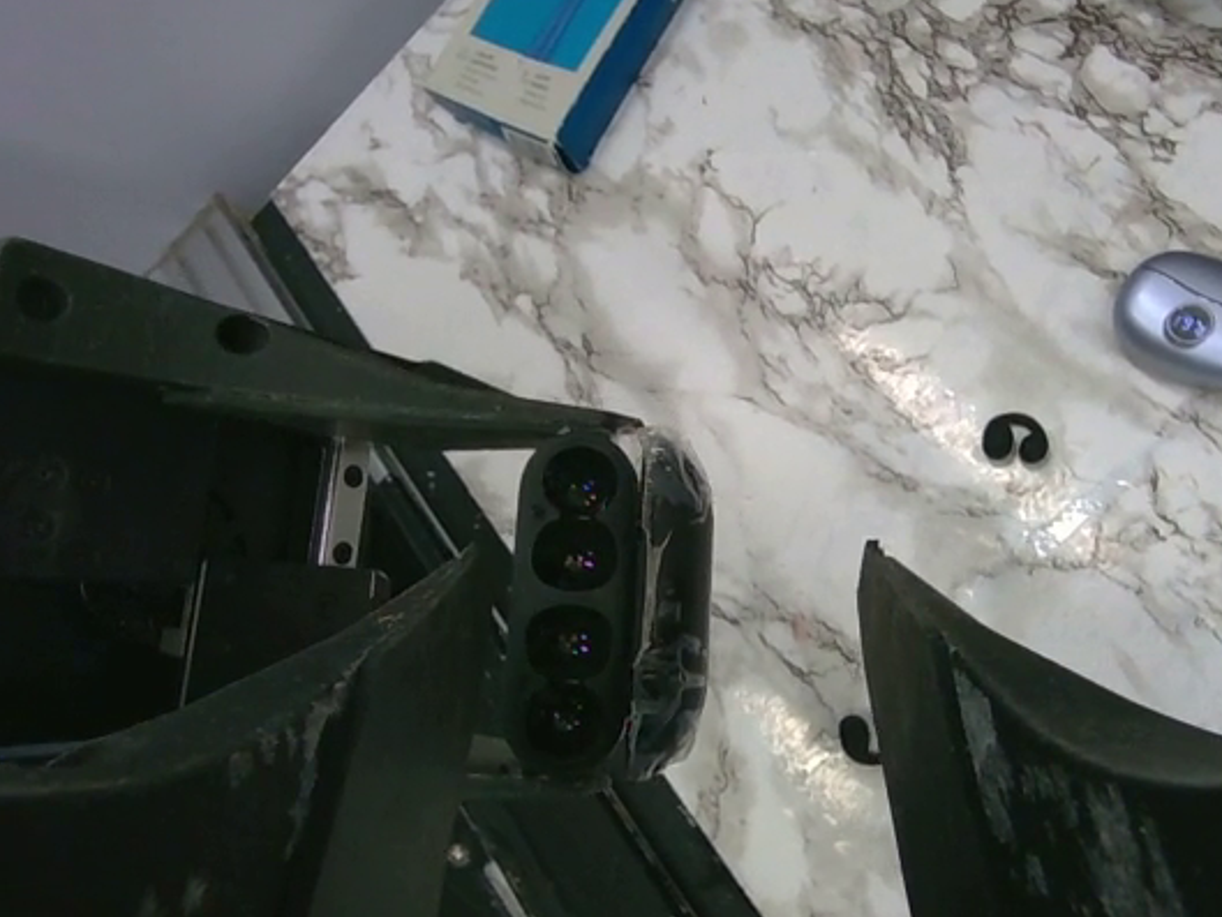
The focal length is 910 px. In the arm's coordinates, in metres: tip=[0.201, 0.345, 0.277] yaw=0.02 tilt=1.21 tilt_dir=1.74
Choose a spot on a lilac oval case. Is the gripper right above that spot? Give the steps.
Lilac oval case: at (1200, 317)
Where the gripper would land: (721, 599)
Gap right in the picture ~ 0.121 m
Gap up in the picture ~ 0.129 m
Picture right, in the arm's axes = (cos(yaw), sin(yaw)) = (cos(0.02), sin(0.02)) = (1.000, 0.020)
Picture up, in the arm's axes = (-sin(yaw), cos(yaw)) = (-0.020, 1.000)
Move = gap right * picture right + gap up * picture up = 0.121 * (1.000, 0.020) + 0.129 * (-0.020, 1.000) = (0.118, 0.131) m
New position = tip + move = (0.201, 0.345) + (0.118, 0.131) = (0.319, 0.476) m
Distance to move = sqrt(0.118**2 + 0.131**2) = 0.176 m
Lined up (within 0.02 m)? 0.176 >= 0.02, so no
